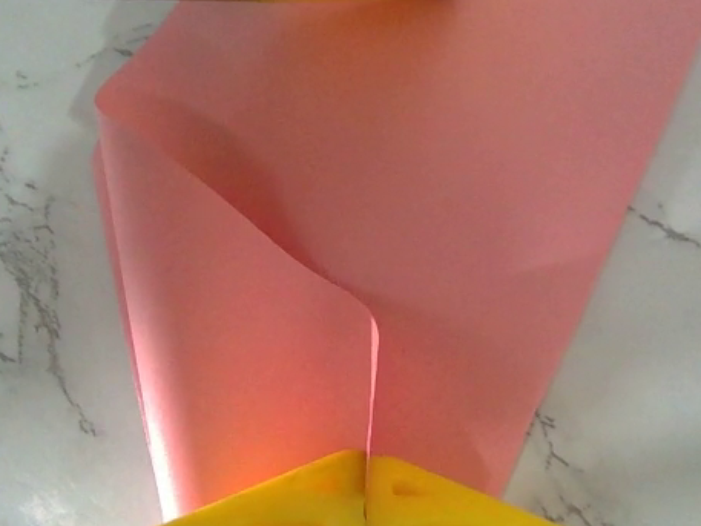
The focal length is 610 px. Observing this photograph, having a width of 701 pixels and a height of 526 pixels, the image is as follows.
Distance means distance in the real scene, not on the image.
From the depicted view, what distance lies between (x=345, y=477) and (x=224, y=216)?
0.052 m

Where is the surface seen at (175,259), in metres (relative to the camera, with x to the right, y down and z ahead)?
(-0.032, -0.001, 0.110)

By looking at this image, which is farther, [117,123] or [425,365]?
[117,123]

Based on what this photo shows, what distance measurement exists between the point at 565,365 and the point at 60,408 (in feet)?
0.296

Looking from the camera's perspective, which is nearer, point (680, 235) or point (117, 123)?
point (680, 235)

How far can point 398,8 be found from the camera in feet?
0.372

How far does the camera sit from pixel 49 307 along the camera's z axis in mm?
117

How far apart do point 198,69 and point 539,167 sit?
0.068m

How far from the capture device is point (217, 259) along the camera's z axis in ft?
0.356

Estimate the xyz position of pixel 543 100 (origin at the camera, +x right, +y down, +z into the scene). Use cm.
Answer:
(3.4, -2.9, 10.6)

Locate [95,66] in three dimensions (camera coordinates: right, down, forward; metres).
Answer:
(-0.054, -0.041, 0.127)

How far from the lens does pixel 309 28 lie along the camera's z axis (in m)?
0.116

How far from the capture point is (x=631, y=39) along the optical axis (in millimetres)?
106

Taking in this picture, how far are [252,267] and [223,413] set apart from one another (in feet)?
0.083

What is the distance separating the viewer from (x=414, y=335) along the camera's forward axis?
0.332 feet

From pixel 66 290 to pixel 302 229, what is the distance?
0.048 meters

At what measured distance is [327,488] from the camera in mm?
79

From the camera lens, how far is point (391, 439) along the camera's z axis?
0.321ft

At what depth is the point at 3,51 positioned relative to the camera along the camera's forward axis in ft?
0.433

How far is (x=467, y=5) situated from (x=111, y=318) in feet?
0.291
